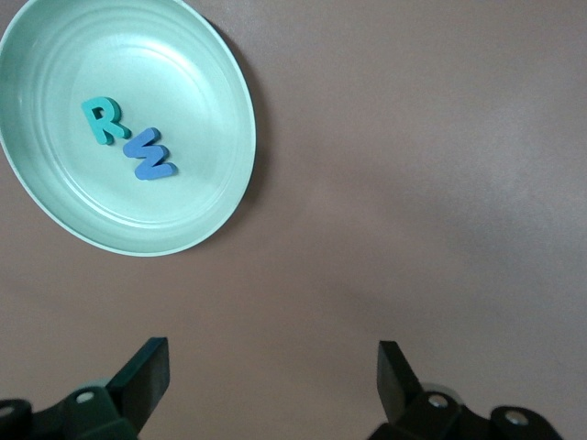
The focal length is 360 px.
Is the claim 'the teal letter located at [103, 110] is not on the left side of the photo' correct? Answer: No
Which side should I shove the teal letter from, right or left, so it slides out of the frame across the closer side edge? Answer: Right
